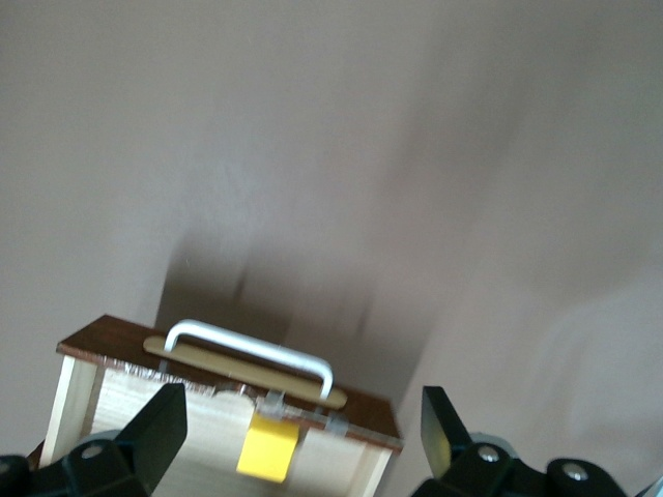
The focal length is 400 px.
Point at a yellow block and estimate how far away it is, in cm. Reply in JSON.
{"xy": [270, 440], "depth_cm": 39.5}
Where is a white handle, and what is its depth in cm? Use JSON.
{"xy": [295, 359], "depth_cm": 39.2}
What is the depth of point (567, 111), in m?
0.48
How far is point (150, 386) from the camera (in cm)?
42.9
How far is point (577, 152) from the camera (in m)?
0.49
